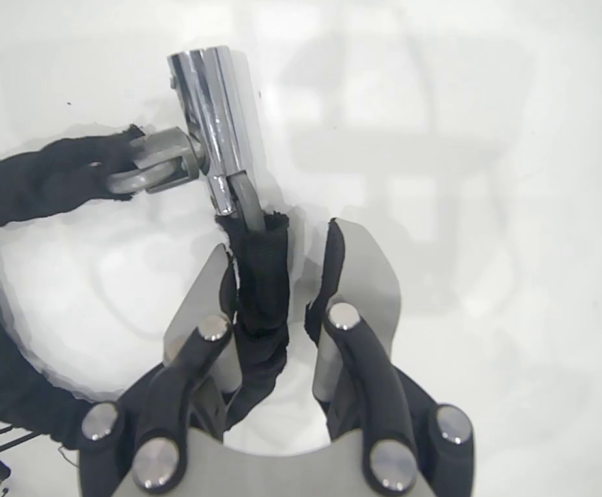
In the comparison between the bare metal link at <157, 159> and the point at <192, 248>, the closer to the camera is the bare metal link at <157, 159>.
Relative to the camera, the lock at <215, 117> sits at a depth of 9cm.
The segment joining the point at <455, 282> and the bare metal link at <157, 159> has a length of 12cm.
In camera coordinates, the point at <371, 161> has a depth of 11cm.
